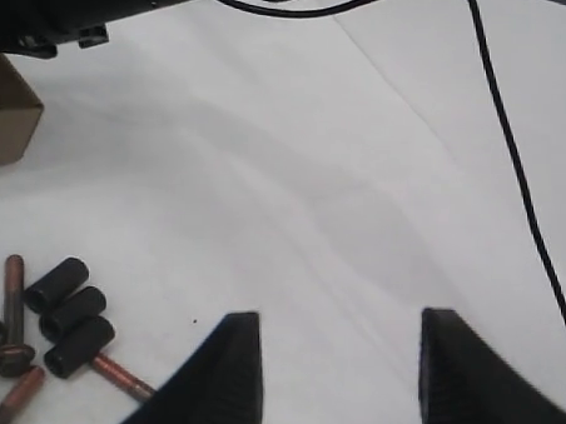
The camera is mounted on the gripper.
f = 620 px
<question>what depth is the spot at pixel x=281, y=116 at
Use mm.</question>
<answer>626 mm</answer>
<question>Depth of the spot at pixel x=339, y=66 minus depth of the spot at pixel x=34, y=48? Use mm.</question>
<answer>474 mm</answer>
<question>So which is further, the spot at pixel x=304, y=106 or the spot at pixel x=451, y=400?</question>
<answer>the spot at pixel x=304, y=106</answer>
